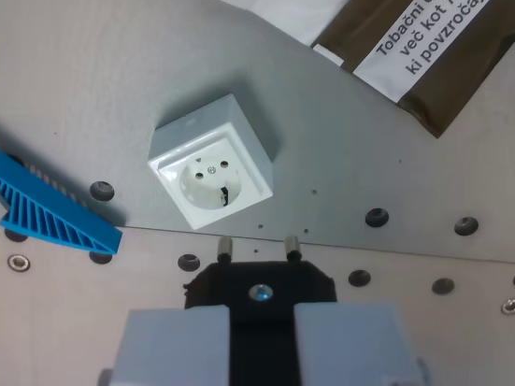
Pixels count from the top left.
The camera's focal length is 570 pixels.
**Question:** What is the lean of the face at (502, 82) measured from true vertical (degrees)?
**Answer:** 90

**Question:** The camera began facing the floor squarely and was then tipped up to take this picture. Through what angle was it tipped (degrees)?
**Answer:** 32

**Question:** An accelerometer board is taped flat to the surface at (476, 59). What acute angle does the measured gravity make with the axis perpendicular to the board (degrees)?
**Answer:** 7

